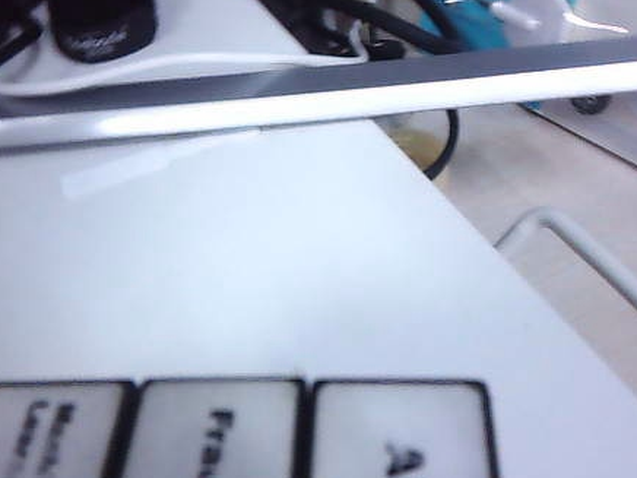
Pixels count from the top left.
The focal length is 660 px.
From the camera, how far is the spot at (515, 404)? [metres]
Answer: 0.130
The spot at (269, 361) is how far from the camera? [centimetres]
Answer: 14.3
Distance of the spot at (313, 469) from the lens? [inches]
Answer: 2.5
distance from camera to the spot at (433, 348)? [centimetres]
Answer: 14.1
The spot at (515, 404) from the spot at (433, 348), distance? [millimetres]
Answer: 20
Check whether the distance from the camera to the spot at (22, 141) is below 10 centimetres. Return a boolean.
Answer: False
